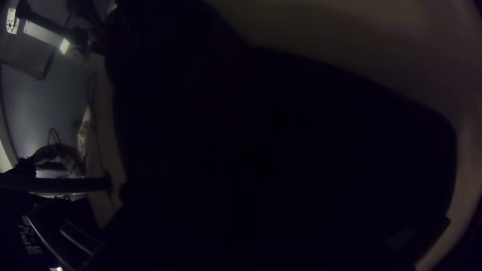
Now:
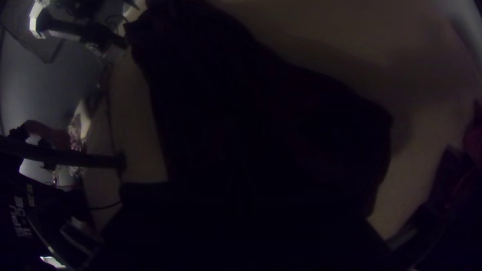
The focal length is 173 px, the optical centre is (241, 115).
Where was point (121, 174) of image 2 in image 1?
[110, 195]
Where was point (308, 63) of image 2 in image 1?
[316, 42]
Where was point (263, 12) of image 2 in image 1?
out of view
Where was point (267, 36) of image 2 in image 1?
[247, 8]
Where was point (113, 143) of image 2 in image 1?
[101, 160]
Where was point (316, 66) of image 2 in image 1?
[330, 45]
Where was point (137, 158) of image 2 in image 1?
[119, 180]
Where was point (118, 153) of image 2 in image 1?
[105, 172]
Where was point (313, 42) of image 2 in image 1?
[320, 7]
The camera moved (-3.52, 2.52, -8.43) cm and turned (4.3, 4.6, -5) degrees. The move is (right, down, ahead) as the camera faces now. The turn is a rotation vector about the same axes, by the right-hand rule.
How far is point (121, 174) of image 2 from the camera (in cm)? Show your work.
In image 1: (110, 195)
Lens distortion: too large to triangulate
Depth ≈ 30.2 cm
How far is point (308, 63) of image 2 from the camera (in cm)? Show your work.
In image 1: (316, 42)
Lens distortion: too large to triangulate
Depth ≈ 19.8 cm
